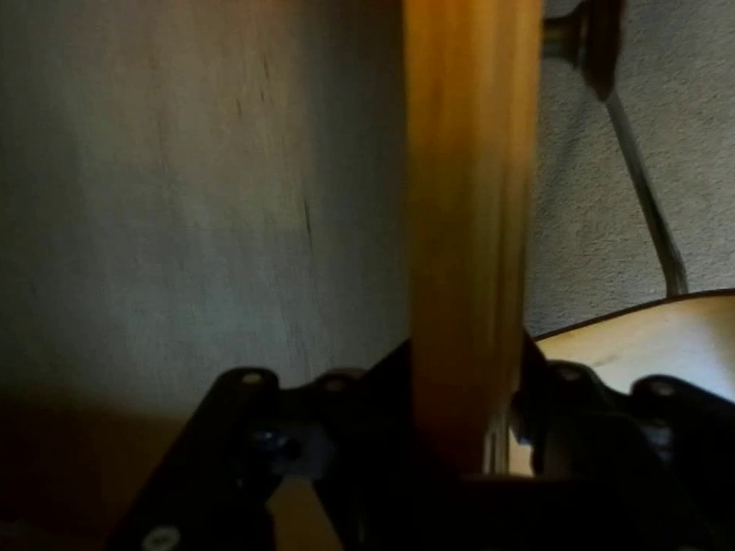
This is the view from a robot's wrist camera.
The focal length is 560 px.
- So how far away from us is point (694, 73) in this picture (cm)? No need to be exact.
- That's 72 centimeters.
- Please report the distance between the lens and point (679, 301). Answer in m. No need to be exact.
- 0.42 meters or so.
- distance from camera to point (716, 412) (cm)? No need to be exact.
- Close to 11 centimeters.
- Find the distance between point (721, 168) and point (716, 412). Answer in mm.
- My estimate is 772 millimeters.
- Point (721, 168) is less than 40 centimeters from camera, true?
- No
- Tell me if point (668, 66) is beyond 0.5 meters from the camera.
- Yes
